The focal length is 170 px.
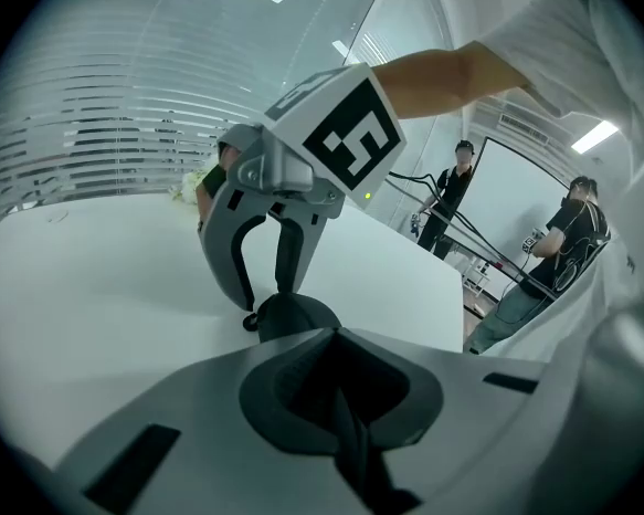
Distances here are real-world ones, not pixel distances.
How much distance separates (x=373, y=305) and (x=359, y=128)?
8.86 inches

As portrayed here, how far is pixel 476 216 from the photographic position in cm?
96.8

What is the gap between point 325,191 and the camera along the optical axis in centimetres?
12.6

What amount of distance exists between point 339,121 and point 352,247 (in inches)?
12.72

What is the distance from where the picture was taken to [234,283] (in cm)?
13.3

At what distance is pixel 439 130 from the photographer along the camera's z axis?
3.800 ft

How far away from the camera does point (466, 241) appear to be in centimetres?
104.8

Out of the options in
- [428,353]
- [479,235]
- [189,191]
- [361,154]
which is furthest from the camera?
[479,235]

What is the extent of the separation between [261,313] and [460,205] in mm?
1501

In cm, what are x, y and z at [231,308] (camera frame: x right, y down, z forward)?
(-9.4, 5.4, 16.0)

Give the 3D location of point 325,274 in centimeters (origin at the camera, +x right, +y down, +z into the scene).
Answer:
(0.5, 2.7, 26.4)

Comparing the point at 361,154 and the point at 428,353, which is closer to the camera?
the point at 428,353

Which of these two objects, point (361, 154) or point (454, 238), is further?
point (454, 238)

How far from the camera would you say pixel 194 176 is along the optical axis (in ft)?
0.895

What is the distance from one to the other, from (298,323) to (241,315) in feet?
0.229

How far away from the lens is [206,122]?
0.896 feet

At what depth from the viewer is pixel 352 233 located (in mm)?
465

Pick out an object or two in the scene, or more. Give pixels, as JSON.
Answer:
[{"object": "dark glasses case", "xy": [296, 317]}, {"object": "white table", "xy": [104, 267]}]
